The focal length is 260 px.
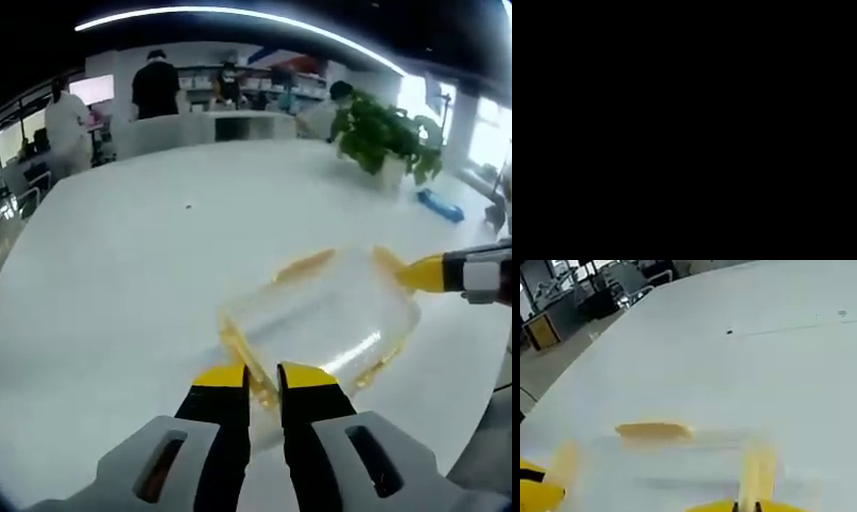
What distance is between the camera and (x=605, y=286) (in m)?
4.240

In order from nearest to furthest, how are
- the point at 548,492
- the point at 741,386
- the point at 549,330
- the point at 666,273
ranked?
the point at 548,492 < the point at 741,386 < the point at 666,273 < the point at 549,330

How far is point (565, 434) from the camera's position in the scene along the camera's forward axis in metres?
0.427

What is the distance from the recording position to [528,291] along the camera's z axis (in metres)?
4.691

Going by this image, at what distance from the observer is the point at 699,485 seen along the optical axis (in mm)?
227

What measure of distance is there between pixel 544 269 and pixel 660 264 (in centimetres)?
325.1

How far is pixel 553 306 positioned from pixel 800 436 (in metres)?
4.744

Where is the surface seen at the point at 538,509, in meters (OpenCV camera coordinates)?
(-0.114, 0.087, 0.154)

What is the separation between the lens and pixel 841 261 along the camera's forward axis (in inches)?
25.01

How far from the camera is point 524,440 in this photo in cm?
48.3

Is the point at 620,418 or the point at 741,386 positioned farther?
the point at 620,418

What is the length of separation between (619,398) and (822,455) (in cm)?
33.5

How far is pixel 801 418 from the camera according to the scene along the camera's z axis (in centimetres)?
25.9

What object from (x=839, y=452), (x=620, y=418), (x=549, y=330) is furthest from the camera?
(x=549, y=330)

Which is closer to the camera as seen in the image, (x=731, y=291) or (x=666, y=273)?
(x=731, y=291)

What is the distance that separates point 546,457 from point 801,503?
39.4 cm

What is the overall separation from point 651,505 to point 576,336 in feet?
13.898

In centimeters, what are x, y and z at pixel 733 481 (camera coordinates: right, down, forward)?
(3.6, 8.3, 21.5)

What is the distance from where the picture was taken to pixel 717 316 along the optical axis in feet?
1.879

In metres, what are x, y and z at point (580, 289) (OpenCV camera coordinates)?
(-2.096, -1.739, 4.417)

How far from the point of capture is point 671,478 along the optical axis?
0.246 metres

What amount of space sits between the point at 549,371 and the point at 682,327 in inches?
123.88
